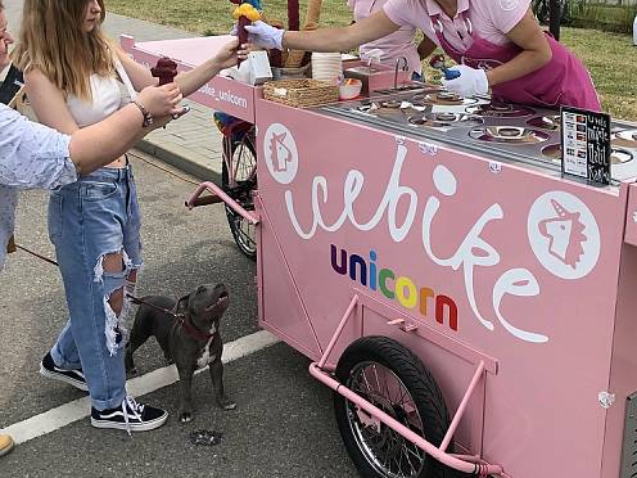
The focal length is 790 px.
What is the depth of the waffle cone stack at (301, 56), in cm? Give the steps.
Edges: (305, 25), (295, 68)
Physical size ≈ 21.1 cm
Size in pixels = √((305 − 295)² + (68 − 25)²) = 44 px
Depth = focal length × physical size / size in pixels = 790 × 21.1 / 44 = 378.8 cm
